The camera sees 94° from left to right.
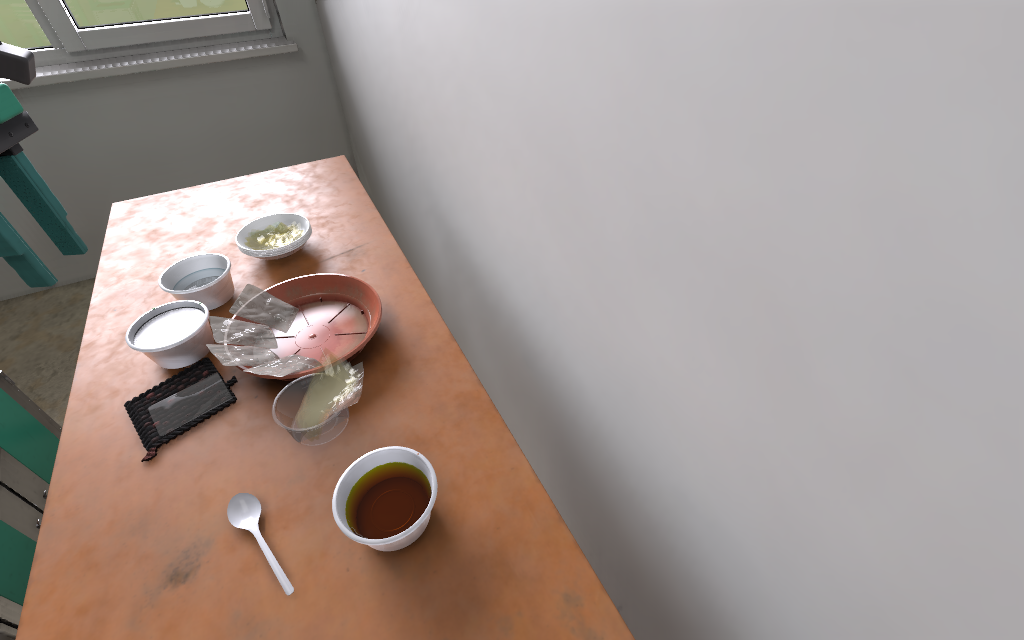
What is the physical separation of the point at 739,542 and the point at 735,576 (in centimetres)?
6.3

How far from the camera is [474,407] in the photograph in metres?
0.70

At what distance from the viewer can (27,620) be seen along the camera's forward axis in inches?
20.05

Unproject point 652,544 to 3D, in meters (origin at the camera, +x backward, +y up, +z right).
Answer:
(-0.760, -0.358, 0.224)

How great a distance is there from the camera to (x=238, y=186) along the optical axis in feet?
4.04

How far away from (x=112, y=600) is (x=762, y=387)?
0.72 m

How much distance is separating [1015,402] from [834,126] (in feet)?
0.64

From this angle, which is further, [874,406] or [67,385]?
[67,385]

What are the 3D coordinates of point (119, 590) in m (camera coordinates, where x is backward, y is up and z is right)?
(-0.529, -0.300, -0.436)

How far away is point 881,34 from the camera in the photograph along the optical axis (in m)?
0.27

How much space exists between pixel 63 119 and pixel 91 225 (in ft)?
1.46

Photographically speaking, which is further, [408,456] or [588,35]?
[408,456]

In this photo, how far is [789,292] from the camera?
384 mm

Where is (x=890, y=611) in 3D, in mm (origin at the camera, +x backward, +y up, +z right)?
(-396, -242, 314)

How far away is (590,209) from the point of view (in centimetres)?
60.7

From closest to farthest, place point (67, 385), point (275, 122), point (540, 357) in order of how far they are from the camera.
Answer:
point (540, 357)
point (67, 385)
point (275, 122)

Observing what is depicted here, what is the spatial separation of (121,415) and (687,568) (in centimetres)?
85.6

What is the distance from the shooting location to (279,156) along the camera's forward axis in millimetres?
2238

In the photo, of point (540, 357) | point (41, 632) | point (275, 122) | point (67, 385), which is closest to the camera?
point (41, 632)

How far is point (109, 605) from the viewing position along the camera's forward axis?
519mm

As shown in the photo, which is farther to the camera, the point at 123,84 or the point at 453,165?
the point at 123,84

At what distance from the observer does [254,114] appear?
2.09m

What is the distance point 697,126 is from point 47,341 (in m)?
2.50
